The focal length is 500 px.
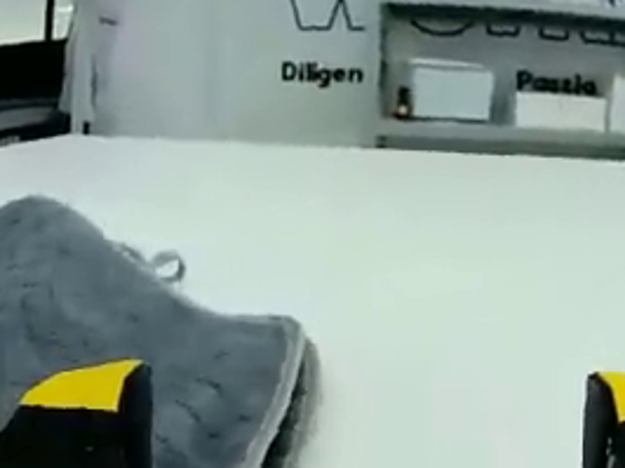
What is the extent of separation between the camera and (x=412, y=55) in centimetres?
248.4

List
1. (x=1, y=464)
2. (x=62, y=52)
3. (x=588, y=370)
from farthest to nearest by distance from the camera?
(x=62, y=52)
(x=588, y=370)
(x=1, y=464)

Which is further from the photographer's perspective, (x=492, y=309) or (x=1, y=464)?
(x=492, y=309)

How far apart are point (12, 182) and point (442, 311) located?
0.640 meters

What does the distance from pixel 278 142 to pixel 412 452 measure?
8.800ft

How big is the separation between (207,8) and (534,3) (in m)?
1.729

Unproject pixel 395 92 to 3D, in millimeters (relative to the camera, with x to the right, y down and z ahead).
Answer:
(432, -729, 2490)

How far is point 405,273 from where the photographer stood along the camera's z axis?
14.98 inches

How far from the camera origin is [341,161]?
885 mm

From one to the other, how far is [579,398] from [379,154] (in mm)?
789

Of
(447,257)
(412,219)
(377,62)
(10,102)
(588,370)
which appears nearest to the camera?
(588,370)

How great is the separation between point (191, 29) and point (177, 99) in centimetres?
41.0

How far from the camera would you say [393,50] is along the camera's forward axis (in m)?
2.494

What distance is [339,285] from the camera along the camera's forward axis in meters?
0.364

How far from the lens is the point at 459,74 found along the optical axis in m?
2.096

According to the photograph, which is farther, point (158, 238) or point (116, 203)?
point (116, 203)

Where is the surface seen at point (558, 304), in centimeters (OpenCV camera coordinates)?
(16.7, 5.4, 31.4)

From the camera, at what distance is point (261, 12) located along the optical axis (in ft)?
8.475

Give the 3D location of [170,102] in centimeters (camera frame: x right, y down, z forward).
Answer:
(-82.8, -73.0, 271.5)

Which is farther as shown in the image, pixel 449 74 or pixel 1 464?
pixel 449 74

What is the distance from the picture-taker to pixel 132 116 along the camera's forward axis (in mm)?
2758

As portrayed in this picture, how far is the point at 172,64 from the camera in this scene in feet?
8.687

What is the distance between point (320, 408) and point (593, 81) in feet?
8.933
